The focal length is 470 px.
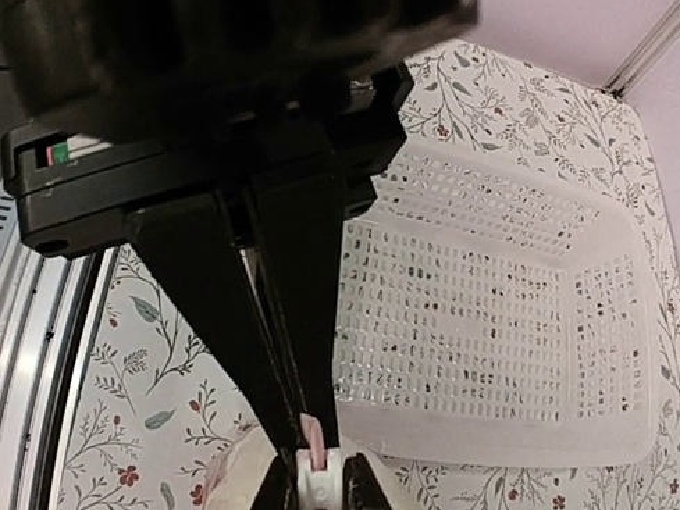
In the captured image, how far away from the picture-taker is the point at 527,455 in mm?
328

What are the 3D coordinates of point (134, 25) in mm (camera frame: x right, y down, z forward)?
(-15, -17, 30)

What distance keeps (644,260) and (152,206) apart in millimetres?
488

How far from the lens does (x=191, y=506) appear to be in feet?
1.129

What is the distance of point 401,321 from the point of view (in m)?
0.451

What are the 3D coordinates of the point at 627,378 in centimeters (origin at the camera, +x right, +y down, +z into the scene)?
(28.4, 12.4, 39.9)

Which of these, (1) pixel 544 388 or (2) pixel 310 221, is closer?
(2) pixel 310 221

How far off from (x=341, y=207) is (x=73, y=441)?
1.224 feet

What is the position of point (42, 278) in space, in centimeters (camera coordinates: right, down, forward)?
(-27.8, 2.5, 38.4)

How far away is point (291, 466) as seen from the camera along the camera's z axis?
9.2 centimetres

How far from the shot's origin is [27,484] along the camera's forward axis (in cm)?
31.2

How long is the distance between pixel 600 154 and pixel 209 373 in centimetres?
60.0

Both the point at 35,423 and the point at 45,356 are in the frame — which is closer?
the point at 35,423

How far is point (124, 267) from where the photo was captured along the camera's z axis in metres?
0.410

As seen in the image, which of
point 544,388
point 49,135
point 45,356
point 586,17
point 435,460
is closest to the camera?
point 49,135

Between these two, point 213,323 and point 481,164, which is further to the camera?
point 481,164

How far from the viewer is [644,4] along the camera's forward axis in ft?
1.894

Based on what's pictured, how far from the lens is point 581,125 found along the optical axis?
634 millimetres

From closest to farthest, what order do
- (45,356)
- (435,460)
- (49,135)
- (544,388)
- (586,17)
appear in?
(49,135) → (435,460) → (45,356) → (544,388) → (586,17)

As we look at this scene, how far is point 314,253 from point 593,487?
500 mm

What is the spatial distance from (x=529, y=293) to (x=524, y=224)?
79 millimetres

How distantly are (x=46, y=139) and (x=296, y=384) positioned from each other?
7.7 cm

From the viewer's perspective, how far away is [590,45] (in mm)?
677
